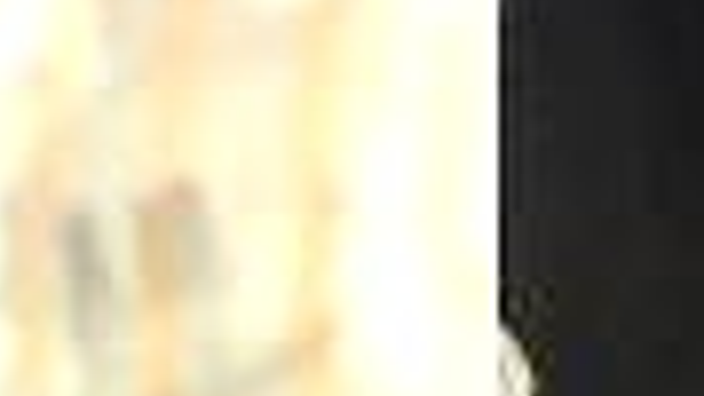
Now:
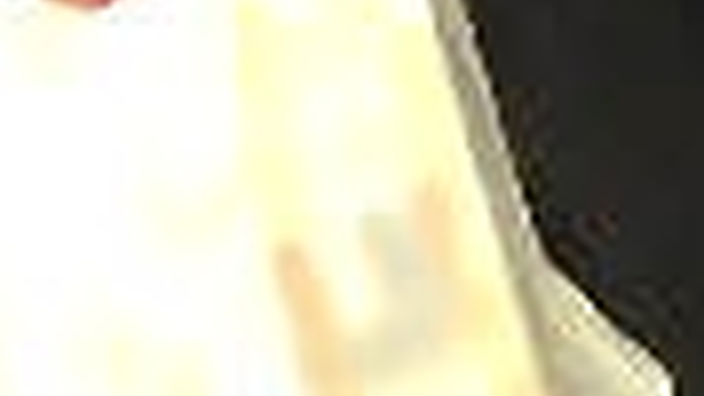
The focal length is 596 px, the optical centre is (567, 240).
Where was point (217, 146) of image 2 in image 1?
[265, 45]
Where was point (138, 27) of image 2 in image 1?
out of view
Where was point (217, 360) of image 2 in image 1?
[203, 243]
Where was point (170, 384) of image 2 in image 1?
[146, 250]
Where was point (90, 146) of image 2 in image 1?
out of view
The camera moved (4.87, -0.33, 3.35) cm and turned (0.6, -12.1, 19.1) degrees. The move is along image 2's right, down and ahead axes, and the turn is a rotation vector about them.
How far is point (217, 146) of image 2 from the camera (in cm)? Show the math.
In image 1: (265, 45)
Lens distortion: too large to triangulate
Depth by eye ~ 23.3 cm
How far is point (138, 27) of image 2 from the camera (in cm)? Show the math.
In image 1: out of view, so can't triangulate
Depth by eye ~ 24.6 cm
